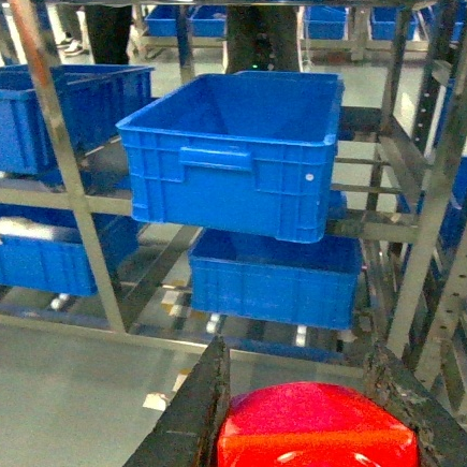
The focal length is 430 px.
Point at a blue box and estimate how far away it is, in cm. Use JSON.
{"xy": [45, 265], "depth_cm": 116.2}
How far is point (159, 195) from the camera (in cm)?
67.7
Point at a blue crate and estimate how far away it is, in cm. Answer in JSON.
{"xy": [262, 278], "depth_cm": 105.2}
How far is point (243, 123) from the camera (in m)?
1.026
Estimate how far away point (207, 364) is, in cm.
8.4
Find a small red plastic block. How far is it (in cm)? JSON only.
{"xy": [296, 424], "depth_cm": 7.1}
